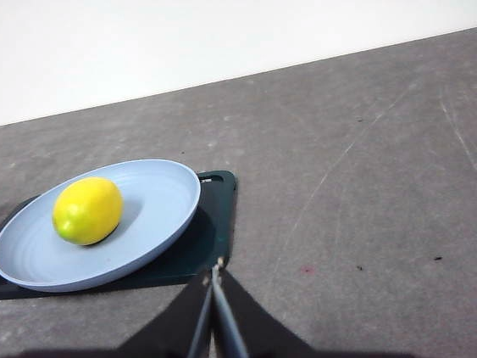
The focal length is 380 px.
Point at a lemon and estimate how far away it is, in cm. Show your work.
Position in the image: (88, 208)
Edges: (61, 237), (114, 184)
Apparent size = √((114 − 61)² + (237 − 184)²) = 75 px
Physical size ≈ 6.9 cm
Depth = focal length × physical size / apparent size = 380 × 6.9 / 75 = 35.0 cm
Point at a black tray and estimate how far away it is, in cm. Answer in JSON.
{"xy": [204, 241], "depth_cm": 33.1}
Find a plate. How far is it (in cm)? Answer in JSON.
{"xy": [159, 190], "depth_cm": 40.6}
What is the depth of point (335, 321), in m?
0.244
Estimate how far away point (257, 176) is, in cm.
41.2
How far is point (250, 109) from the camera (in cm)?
57.8
